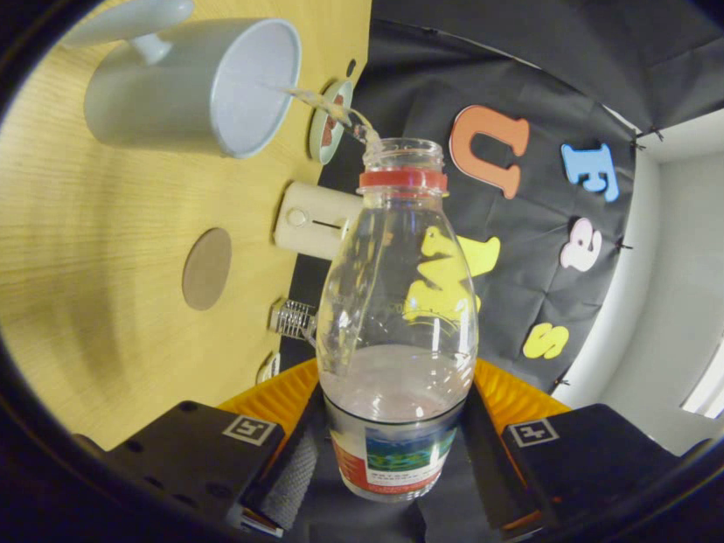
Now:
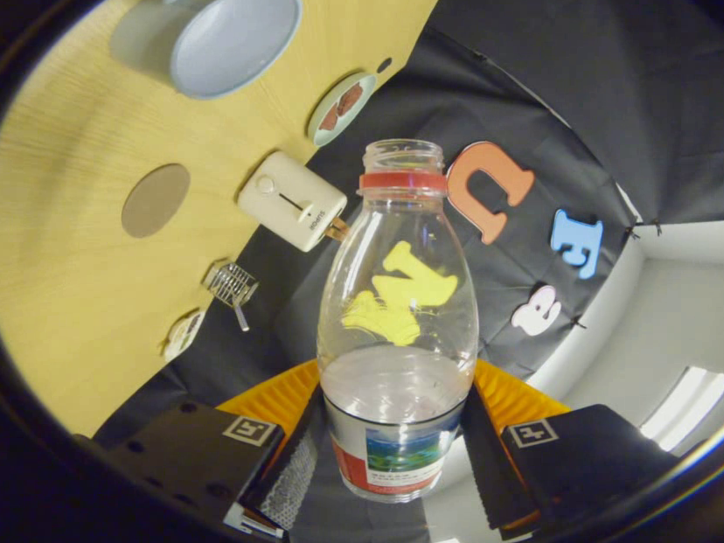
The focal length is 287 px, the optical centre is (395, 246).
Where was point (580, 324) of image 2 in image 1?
[625, 246]
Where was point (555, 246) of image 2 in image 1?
[573, 179]
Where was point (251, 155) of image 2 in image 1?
[271, 194]
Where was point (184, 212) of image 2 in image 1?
[235, 269]
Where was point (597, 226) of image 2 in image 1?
[603, 149]
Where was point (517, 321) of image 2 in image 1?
[566, 261]
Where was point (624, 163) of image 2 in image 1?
[603, 86]
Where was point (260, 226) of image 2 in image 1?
[300, 256]
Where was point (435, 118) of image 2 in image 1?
[418, 98]
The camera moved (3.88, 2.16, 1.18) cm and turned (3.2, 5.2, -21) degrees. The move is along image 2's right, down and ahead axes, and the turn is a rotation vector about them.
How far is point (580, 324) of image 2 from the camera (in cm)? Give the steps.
In image 1: (625, 246)
Lens distortion: too large to triangulate
Estimated depth ≈ 122.9 cm
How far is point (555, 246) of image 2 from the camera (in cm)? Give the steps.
In image 1: (573, 179)
Lens distortion: too large to triangulate
Estimated depth ≈ 104.7 cm
